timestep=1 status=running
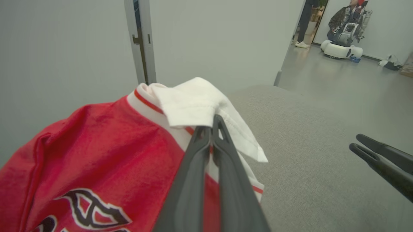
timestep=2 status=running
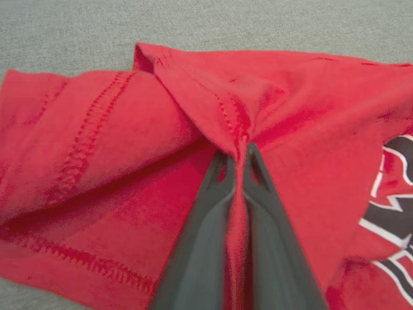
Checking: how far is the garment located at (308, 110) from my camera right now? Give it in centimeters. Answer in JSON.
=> {"value_cm": 12.2}
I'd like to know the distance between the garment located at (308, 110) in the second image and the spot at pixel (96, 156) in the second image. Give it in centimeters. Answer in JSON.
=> {"value_cm": 8.9}
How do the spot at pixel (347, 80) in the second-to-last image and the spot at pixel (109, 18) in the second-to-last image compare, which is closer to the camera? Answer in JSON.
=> {"value": "spot at pixel (109, 18) in the second-to-last image"}
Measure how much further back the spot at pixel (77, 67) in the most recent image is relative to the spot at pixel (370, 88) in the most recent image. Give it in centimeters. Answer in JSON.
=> {"value_cm": 2.7}
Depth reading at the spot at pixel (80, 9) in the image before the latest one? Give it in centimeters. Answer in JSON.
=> {"value_cm": 46.5}
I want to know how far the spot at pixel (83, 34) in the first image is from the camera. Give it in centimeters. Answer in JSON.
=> {"value_cm": 50.0}
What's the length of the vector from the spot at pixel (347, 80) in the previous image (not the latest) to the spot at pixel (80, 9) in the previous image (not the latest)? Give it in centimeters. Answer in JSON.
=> {"value_cm": 278.4}
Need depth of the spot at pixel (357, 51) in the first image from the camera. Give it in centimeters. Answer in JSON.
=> {"value_cm": 256.9}
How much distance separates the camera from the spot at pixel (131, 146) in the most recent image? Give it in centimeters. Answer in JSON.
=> {"value_cm": 9.6}
